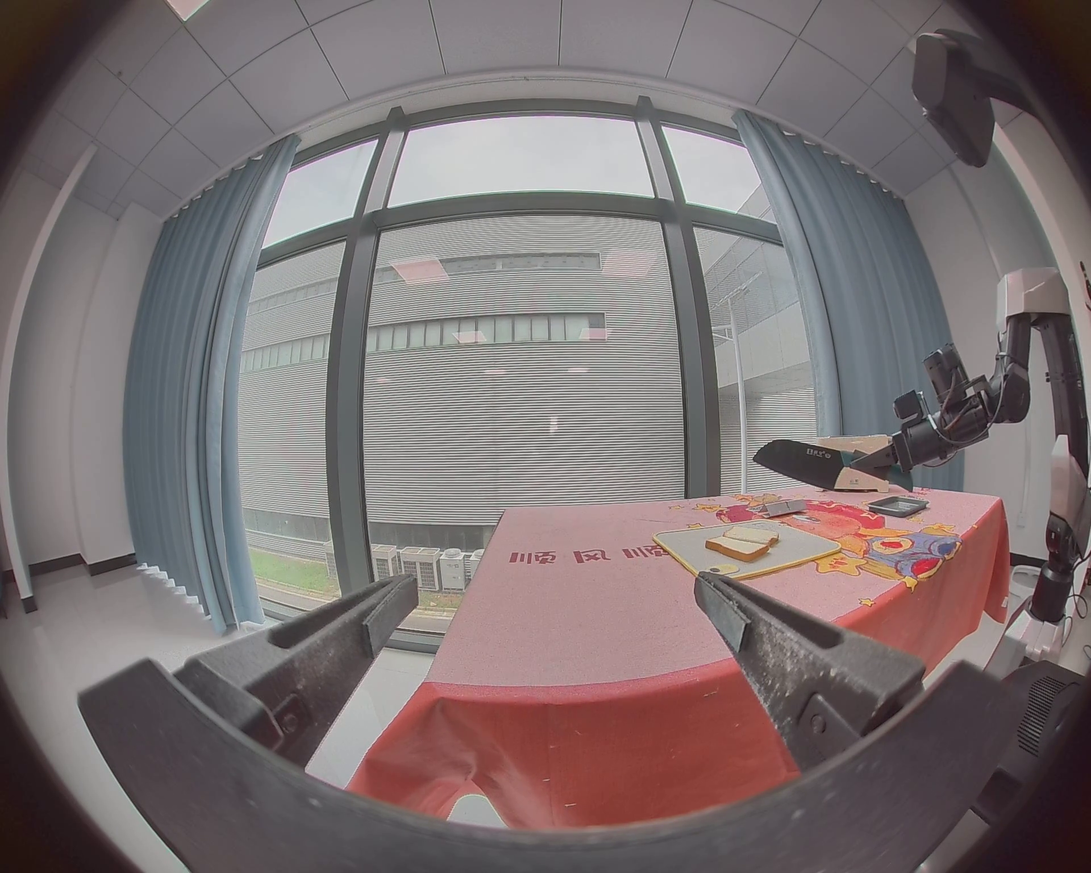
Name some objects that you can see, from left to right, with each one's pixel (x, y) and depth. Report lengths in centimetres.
- white air conditioner unit: [385, 558], 117.0 cm
- white air conditioner unit: [423, 562], 117.4 cm
- white air conditioner unit: [452, 568], 117.6 cm
- bread slice: [738, 549], 34.9 cm
- bread slice: [762, 536], 38.5 cm
- white cutting board: [794, 547], 34.4 cm

